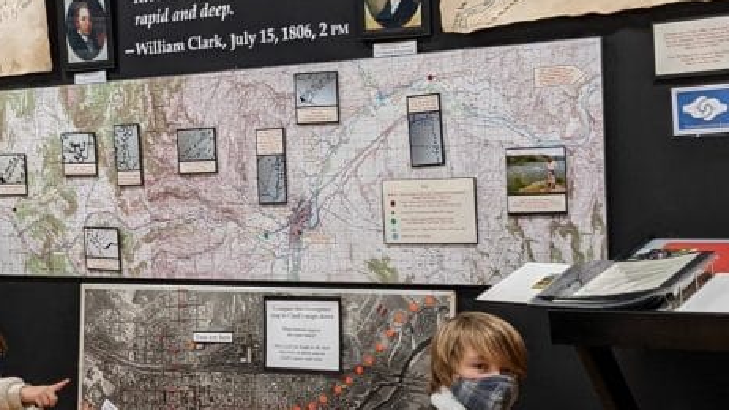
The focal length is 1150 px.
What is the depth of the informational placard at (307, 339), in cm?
368.6
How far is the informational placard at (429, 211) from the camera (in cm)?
346.7
